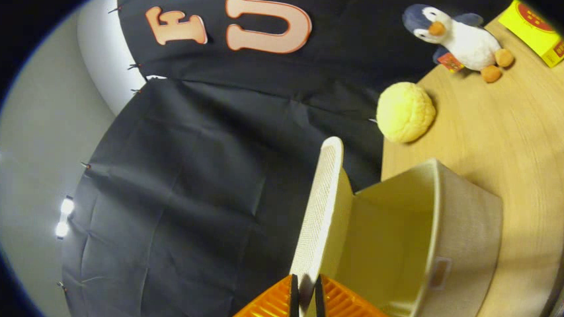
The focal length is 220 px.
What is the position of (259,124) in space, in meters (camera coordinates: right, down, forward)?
(-0.106, -0.184, 1.001)

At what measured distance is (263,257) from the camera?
717mm

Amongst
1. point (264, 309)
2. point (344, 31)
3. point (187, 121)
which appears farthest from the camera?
point (187, 121)

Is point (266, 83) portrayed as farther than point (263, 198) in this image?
Yes

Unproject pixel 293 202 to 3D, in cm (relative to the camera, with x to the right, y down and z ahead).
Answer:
(4.3, 19.7, 83.3)

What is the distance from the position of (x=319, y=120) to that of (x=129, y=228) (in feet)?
3.32

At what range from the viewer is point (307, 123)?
974 mm

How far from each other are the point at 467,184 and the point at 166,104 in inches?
50.33

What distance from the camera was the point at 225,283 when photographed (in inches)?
25.68

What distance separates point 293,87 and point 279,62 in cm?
17.8

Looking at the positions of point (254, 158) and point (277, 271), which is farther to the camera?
point (254, 158)

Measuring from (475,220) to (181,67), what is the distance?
1346 millimetres

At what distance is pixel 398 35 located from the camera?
0.52 m

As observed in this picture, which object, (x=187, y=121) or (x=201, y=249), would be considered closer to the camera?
(x=201, y=249)

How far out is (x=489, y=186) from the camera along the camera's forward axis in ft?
0.76

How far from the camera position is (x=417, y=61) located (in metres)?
0.59

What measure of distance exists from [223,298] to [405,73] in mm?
1200

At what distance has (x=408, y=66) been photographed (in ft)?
2.10

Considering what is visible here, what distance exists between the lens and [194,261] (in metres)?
0.68

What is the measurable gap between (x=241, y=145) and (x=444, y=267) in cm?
88.4

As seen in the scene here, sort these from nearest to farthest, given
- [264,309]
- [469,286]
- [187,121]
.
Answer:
[264,309] < [469,286] < [187,121]

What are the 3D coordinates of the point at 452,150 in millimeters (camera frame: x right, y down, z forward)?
(352, -33, 353)

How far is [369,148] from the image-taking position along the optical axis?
3.119 feet
